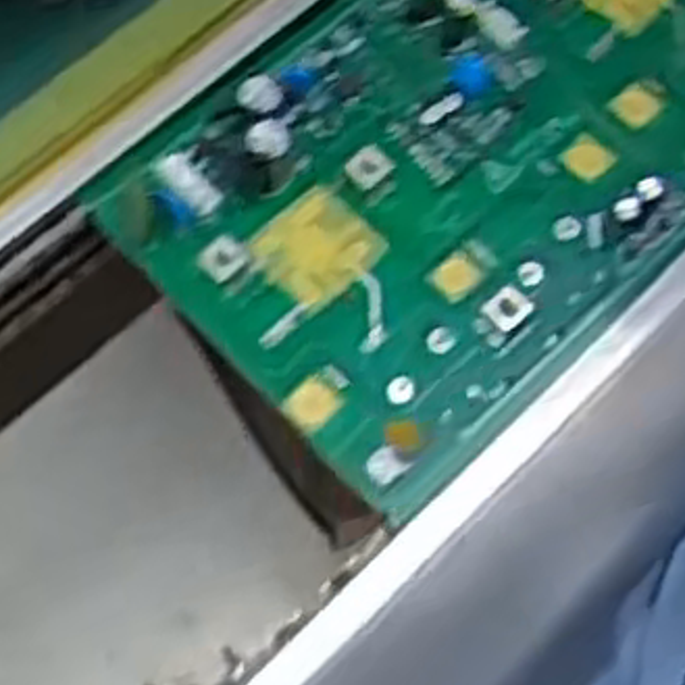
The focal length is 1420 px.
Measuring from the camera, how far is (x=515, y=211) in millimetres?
395

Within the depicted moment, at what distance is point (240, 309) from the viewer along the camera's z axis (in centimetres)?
37.7

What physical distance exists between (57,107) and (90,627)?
0.169m

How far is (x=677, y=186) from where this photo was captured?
404 mm

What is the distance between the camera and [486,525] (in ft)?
1.149

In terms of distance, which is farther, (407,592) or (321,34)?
(321,34)

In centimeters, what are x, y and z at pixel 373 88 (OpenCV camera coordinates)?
(0.9, -7.3, 40.4)

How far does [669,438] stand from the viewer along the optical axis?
361 mm

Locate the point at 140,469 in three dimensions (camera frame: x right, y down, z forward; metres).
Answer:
(-0.066, 0.041, 0.466)

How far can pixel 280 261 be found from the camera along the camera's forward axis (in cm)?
38.3

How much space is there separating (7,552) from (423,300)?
167mm

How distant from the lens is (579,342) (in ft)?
1.254

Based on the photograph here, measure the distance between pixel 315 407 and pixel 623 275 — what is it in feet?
0.309

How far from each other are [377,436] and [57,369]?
0.151 m

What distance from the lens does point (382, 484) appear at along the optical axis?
14.31 inches

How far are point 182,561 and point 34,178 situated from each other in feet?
0.469

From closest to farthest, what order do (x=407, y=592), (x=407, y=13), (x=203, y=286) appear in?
(x=407, y=592), (x=203, y=286), (x=407, y=13)

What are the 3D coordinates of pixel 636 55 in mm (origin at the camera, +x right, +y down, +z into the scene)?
(87, -85, 418)

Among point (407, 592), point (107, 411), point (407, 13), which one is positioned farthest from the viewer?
point (107, 411)

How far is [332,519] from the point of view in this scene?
43.3 cm

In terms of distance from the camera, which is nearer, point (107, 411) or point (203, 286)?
point (203, 286)

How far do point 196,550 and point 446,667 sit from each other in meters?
0.140

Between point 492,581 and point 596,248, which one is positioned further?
point 596,248
